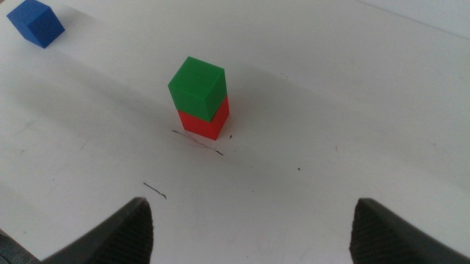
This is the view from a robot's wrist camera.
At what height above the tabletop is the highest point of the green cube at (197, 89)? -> 11.6 centimeters
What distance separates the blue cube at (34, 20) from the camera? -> 54.5 centimeters
